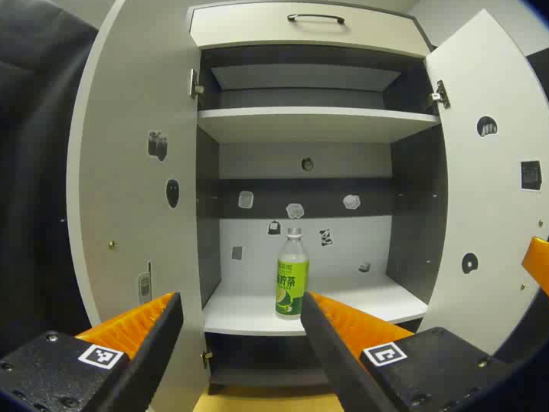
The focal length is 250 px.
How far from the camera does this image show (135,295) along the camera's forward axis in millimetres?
187

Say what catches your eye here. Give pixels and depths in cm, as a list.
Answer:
- bottle [292,273]: 43.0 cm

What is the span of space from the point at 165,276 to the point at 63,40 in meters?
0.821

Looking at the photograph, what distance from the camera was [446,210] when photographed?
38.8 centimetres

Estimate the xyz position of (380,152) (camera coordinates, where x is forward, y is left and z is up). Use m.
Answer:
(0.644, -0.308, 0.168)

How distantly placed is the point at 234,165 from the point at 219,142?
0.269ft

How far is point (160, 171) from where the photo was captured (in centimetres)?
25.0

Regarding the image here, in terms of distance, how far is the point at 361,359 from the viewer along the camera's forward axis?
0.253ft

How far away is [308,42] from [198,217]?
0.435 m

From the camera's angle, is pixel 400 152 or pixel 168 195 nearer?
pixel 168 195

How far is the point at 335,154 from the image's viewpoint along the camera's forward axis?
2.096 ft

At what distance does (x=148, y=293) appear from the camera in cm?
21.3

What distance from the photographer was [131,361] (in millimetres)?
68

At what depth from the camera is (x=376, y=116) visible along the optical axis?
40.0 centimetres

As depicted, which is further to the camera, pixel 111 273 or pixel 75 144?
pixel 111 273

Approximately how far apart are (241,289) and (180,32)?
2.127 feet

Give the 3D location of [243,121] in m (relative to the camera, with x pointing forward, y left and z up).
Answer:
(0.429, 0.056, 0.179)

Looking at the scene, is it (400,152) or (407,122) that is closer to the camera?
(407,122)
